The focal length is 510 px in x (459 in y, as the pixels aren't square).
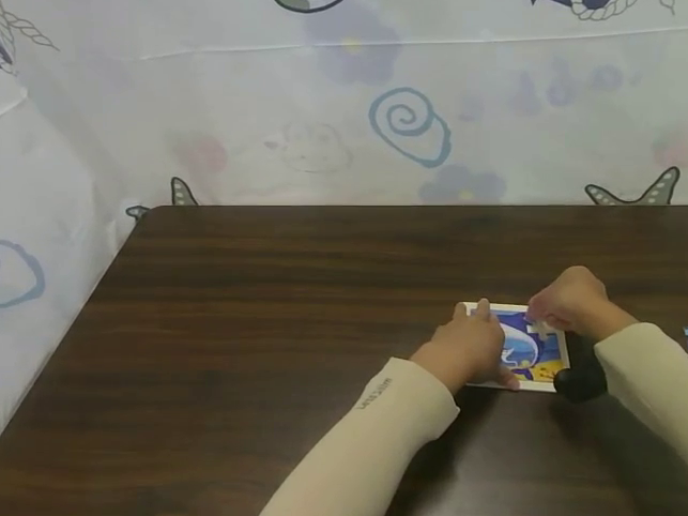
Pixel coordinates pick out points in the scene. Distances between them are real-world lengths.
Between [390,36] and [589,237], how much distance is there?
1.263 ft

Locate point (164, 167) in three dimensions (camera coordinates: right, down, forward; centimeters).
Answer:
(-25.4, -14.3, 73.4)

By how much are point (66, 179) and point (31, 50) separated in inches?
6.47

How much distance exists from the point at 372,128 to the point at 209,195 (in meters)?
0.280

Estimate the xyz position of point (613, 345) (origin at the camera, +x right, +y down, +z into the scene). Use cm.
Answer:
(20.9, 7.5, 39.7)

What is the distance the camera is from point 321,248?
700 millimetres

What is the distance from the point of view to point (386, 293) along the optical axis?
0.617 meters

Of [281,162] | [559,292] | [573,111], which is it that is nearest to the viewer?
[559,292]

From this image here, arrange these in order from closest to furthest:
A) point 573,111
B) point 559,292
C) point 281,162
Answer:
point 559,292 < point 573,111 < point 281,162

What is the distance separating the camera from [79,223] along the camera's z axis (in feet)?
2.089

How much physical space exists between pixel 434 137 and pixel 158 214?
47.2 centimetres

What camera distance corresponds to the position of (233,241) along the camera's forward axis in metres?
0.743

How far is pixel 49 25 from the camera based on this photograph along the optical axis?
1.876 feet

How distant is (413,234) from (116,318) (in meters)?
0.389

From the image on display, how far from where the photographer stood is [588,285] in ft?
1.523

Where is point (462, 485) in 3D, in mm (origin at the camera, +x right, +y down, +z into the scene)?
(104, 217, 466)

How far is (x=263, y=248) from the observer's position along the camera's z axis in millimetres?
719

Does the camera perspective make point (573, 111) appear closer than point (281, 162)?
Yes

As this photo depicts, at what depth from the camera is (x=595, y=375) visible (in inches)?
18.06

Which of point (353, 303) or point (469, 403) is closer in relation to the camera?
point (469, 403)

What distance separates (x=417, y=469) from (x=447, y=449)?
0.110ft

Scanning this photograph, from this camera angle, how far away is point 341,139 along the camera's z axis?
2.169 feet

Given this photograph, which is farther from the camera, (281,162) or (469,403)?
(281,162)
